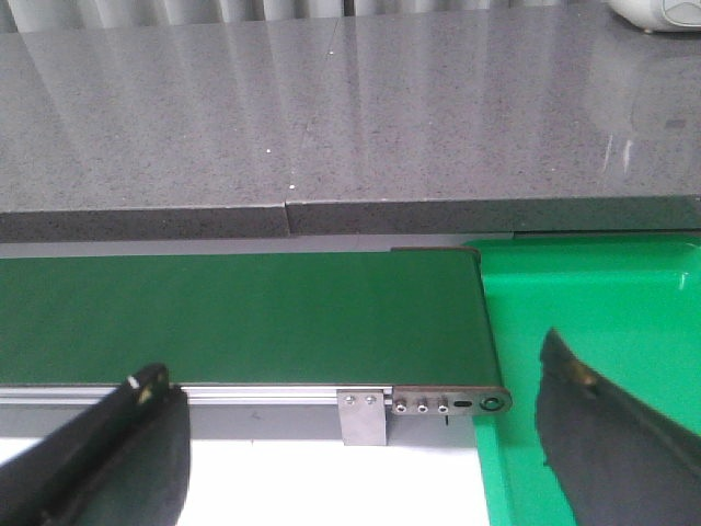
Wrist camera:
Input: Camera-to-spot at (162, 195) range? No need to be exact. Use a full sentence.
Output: From the viewpoint of this photo, the spot at (162, 195) is 55 centimeters away.
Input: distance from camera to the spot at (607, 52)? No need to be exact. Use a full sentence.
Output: Relative to the camera, the spot at (607, 52) sits at a depth of 77 centimeters.
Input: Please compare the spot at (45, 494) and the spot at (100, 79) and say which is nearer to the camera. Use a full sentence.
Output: Of the spot at (45, 494) and the spot at (100, 79), the lower depth value goes to the spot at (45, 494).
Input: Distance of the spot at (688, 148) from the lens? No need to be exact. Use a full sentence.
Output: The camera is separated from the spot at (688, 148) by 55 centimeters.
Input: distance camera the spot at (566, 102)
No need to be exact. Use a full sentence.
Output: Relative to the camera, the spot at (566, 102) sits at a depth of 66 centimeters.
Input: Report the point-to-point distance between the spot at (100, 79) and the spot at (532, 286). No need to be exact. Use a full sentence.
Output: The vector from the spot at (100, 79) to the spot at (532, 286) has a length of 70 centimeters.
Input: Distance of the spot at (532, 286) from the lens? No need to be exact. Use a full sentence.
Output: The z-distance from the camera to the spot at (532, 286) is 54 centimeters.
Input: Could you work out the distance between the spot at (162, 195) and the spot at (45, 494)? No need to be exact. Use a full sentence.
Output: A string stretched from the spot at (162, 195) to the spot at (45, 494) would measure 51 centimeters.
